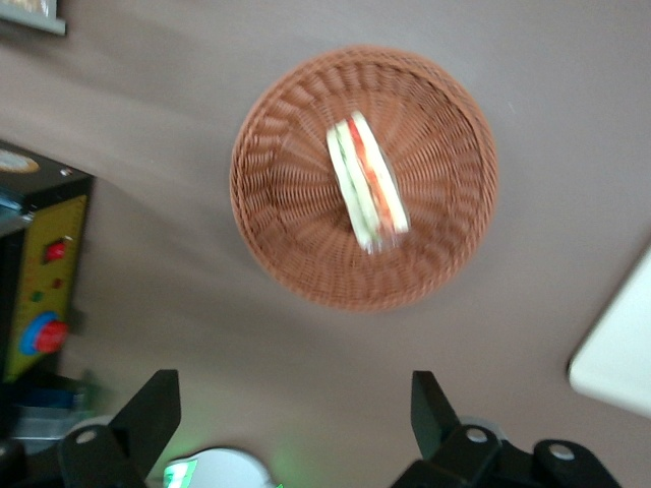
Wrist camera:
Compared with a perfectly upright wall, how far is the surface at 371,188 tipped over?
50°
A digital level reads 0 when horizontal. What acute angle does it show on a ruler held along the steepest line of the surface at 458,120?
59°
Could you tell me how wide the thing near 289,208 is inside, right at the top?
28 centimeters
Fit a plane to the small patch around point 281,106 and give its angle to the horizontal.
52°
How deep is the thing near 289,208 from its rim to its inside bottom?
5 centimeters
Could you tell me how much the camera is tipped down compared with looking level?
71°
